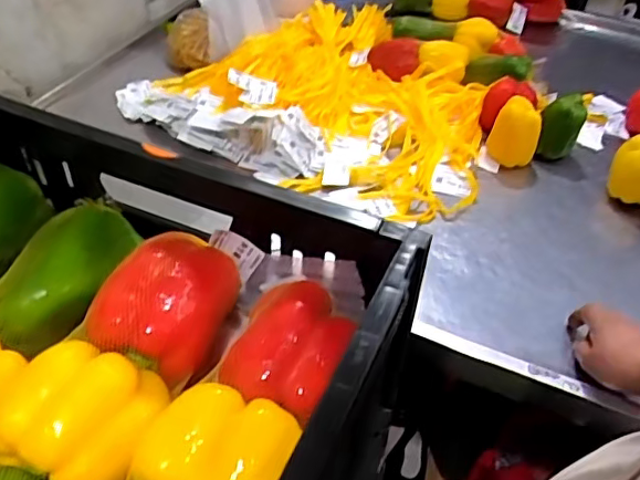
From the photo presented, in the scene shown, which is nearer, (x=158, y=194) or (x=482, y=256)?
(x=158, y=194)

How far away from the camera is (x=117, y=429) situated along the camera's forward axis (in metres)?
0.345

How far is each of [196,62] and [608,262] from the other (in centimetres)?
78.1

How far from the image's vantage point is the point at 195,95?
100.4cm

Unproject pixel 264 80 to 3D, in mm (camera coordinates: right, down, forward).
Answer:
(-90, -259, 1005)

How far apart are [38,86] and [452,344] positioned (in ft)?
2.696

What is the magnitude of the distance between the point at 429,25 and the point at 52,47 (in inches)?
27.25

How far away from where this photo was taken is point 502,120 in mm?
956

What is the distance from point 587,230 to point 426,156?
0.863 ft

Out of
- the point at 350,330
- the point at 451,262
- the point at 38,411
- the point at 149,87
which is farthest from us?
the point at 149,87

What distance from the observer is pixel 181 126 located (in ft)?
3.243

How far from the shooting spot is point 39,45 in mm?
1060

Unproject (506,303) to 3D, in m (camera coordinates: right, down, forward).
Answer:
(0.239, 0.081, 0.792)

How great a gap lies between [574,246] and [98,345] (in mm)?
714

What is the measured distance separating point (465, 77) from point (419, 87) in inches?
3.47

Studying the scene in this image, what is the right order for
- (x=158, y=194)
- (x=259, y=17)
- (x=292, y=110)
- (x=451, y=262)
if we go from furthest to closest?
(x=259, y=17), (x=292, y=110), (x=451, y=262), (x=158, y=194)

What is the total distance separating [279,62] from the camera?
111.3cm

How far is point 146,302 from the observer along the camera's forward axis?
0.383 m

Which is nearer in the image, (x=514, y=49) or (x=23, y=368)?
(x=23, y=368)

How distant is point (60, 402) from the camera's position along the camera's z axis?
34.8cm

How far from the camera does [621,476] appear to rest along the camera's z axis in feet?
0.950

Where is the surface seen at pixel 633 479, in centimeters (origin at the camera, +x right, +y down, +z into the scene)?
(14.3, 10.9, 28.3)

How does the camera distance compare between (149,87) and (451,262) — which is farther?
(149,87)
